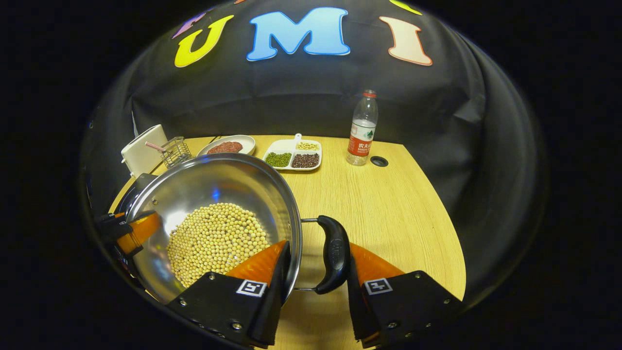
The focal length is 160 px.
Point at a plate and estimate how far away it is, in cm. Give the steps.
Position in the image: (284, 146)
Edges: (265, 152), (321, 152)
Apparent size = 321 - 265 = 56 px
Actual size ≈ 16.6 cm
Distance from the camera = focal length · actual size / apparent size = 160 · 16.6 / 56 = 47.4 cm
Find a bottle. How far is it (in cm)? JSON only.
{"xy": [366, 111], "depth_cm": 32.1}
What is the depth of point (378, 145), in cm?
50.7
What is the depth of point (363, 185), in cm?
34.8
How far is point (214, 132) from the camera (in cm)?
56.5
